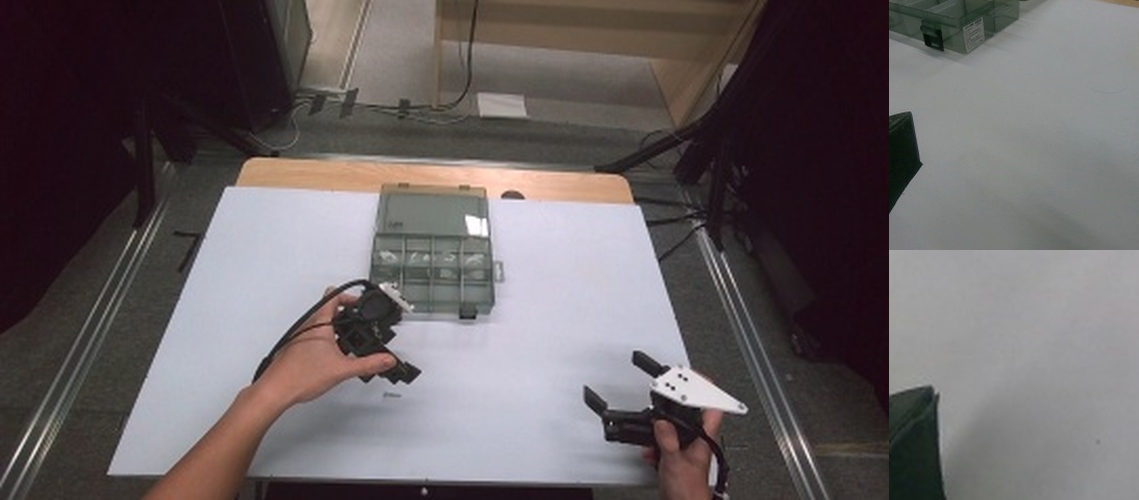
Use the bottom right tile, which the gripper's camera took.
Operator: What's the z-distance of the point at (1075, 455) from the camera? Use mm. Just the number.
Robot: 141
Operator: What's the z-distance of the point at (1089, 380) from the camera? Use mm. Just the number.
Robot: 145
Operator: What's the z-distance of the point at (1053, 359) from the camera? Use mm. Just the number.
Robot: 145
